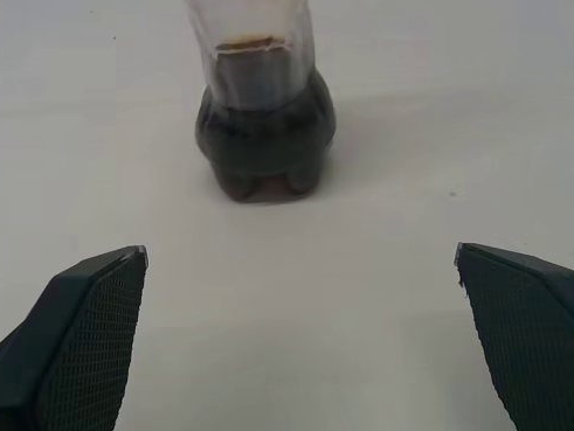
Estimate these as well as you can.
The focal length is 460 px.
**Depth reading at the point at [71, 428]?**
~0.063 m

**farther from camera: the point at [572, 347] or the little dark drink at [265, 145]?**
the little dark drink at [265, 145]

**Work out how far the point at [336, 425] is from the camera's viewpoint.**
~0.112 m

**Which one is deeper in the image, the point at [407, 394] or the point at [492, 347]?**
the point at [407, 394]

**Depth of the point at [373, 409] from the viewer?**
~0.114 m

